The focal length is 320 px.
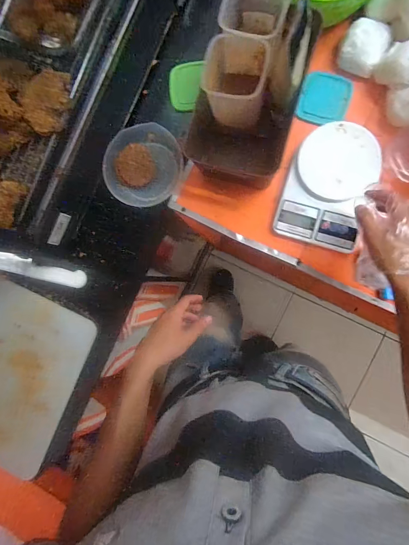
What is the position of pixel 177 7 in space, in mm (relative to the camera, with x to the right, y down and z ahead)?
(-53, -529, 638)

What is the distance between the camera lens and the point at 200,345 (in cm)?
62.5

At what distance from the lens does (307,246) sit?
0.606 m

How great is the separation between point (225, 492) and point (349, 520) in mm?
77

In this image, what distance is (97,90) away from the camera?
53.7 centimetres

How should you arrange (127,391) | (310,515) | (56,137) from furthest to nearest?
(56,137) → (127,391) → (310,515)

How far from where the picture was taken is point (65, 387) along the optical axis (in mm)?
672

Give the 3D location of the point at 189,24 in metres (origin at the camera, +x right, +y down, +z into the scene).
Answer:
(-0.032, -0.523, 0.672)

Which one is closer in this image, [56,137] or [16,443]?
[56,137]

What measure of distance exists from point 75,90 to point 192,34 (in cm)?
33.0

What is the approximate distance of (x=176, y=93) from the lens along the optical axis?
648 mm

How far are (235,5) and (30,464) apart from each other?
94.0 cm

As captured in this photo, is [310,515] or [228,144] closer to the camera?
[310,515]

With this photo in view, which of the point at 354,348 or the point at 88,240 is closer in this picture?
the point at 88,240

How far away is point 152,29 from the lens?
0.614m

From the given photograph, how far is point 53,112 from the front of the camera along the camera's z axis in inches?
19.75

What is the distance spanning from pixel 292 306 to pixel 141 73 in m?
1.056

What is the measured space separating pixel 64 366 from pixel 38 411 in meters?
0.126

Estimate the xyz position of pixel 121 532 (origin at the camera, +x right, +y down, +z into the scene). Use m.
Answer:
(-0.054, 0.171, 0.209)

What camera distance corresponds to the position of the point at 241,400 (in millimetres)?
317

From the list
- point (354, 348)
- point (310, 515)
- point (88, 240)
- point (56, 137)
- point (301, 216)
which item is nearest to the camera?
point (310, 515)

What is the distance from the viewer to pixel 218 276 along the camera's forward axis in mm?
1396

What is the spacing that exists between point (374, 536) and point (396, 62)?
674 mm
